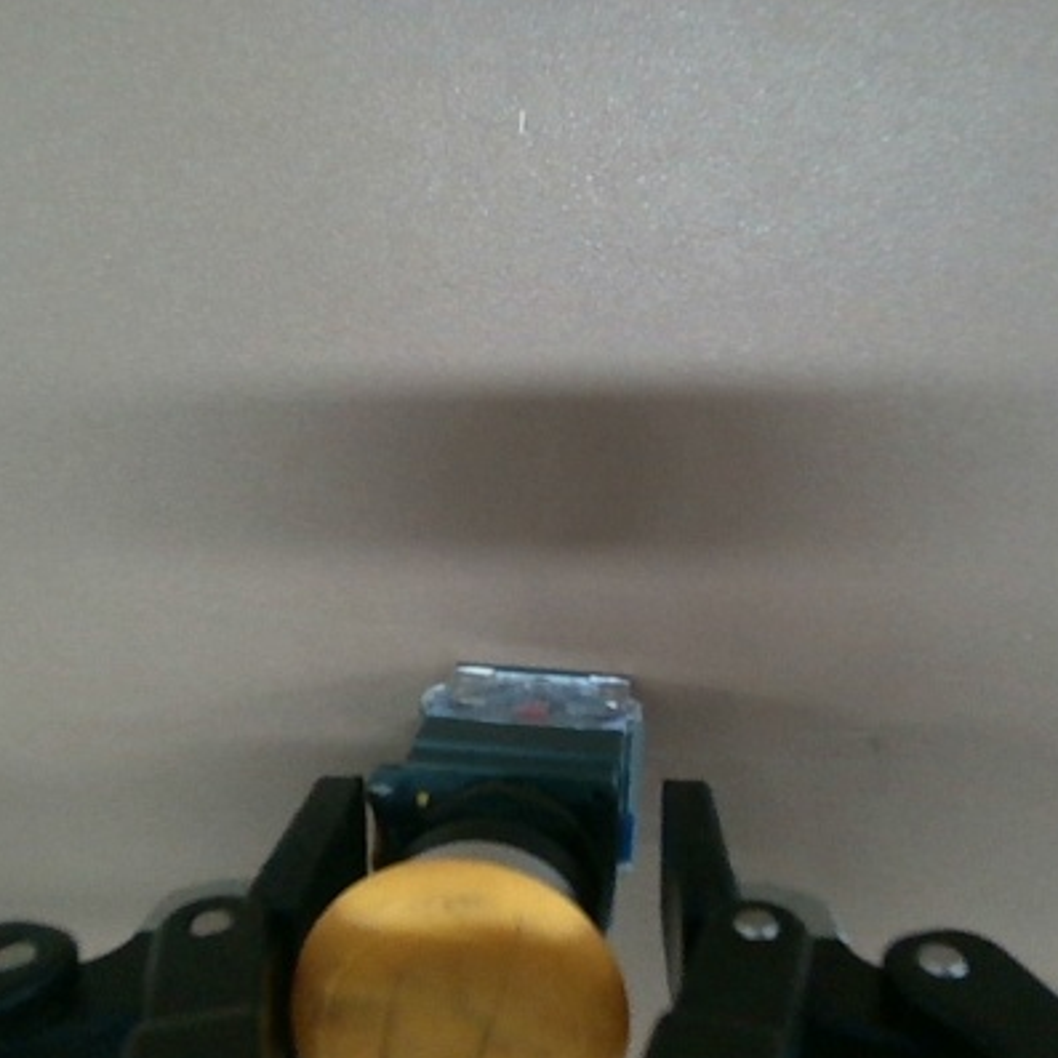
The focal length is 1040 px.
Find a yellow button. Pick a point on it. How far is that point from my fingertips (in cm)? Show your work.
Where the fingertips would meet: pixel (519, 840), depth ≈ 16.4 cm
Yellow button: pixel (454, 979), depth ≈ 11.3 cm
Ahead = object depth - fingertip depth = 11.3 - 16.4 = -5.1 cm
Right of the fingertips ≈ -0.4 cm
Down from the fingertips ≈ -0.3 cm
Straight-line distance = √(ahead² + right² + down²) = √((-5.1)² + (-0.4)² + (-0.3)²) = 5.1 cm
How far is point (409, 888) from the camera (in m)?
0.116
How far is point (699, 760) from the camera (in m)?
0.188
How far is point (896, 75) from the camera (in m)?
0.168
